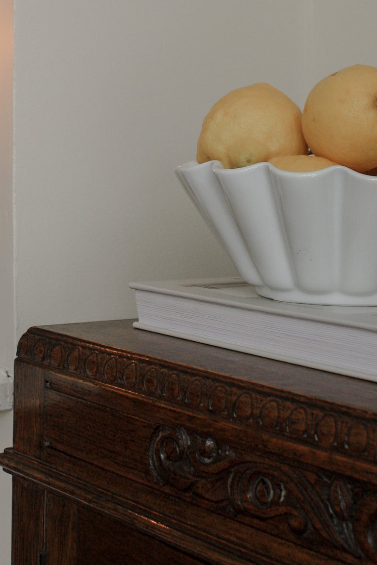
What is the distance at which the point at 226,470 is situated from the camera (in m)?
0.54

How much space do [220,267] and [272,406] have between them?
53cm

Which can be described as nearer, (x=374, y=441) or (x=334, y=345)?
(x=374, y=441)

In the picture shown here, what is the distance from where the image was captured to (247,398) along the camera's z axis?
0.53 meters

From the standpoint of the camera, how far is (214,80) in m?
1.01

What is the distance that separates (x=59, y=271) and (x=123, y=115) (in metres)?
0.18

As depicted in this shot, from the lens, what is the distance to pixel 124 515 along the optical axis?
2.02ft

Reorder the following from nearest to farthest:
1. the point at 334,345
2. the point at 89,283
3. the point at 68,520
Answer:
the point at 334,345 < the point at 68,520 < the point at 89,283

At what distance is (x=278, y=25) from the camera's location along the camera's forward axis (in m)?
1.07

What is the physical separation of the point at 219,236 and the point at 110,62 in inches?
12.5

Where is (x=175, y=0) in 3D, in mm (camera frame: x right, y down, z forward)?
(-14, -315, 966)

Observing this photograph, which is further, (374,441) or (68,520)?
(68,520)

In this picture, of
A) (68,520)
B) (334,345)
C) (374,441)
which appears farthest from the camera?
(68,520)

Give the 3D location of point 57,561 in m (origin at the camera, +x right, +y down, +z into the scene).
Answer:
(-0.10, 0.21, 0.69)

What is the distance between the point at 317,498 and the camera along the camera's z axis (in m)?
0.48

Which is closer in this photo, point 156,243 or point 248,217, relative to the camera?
point 248,217

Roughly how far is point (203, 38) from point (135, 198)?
21cm

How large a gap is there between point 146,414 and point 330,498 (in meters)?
0.17

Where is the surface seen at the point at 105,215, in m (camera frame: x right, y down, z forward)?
(-0.09, -0.07, 0.93)

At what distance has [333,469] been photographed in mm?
470

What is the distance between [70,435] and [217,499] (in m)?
0.17

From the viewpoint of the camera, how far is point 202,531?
1.83 ft

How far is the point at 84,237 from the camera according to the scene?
0.91m
